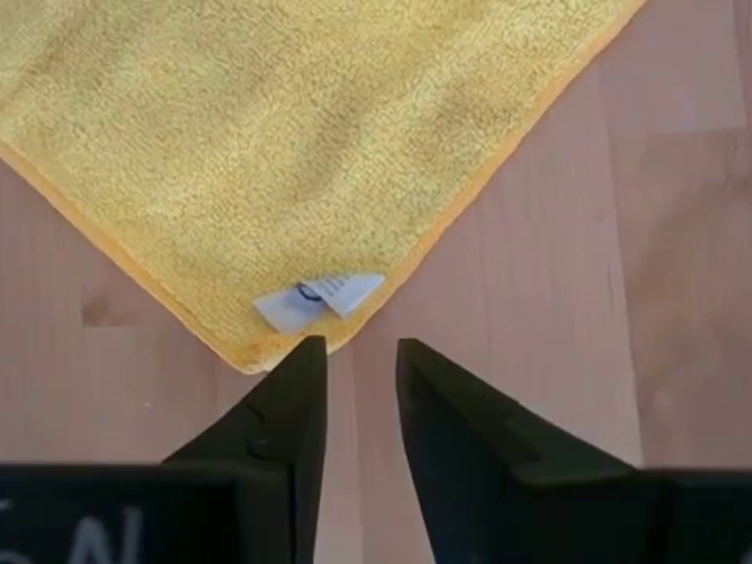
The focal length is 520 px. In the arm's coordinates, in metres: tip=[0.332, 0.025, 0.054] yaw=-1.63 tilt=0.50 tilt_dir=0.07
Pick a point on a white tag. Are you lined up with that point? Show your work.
White tag: at (320, 298)
Where the gripper would land: (364, 363)
Error right in the image: about -0.014 m
Error up in the image: about 0.021 m
Image right, in the arm's axes = (cos(yaw), sin(yaw)) = (cos(-1.63), sin(-1.63)) = (-0.059, -0.998)
Image up, in the arm's axes = (-sin(yaw), cos(yaw)) = (0.998, -0.059)
Move = error right * image right + error up * image up = -0.014 * (-0.059, -0.998) + 0.021 * (0.998, -0.059) = (0.022, 0.013) m
Goal = tip + move = (0.332, 0.025) + (0.022, 0.013) = (0.354, 0.038) m
Length of the move = sqrt(0.022^2 + 0.013^2) = 0.026 m
Lined up (within 0.02 m)? 0.026 >= 0.02, so no
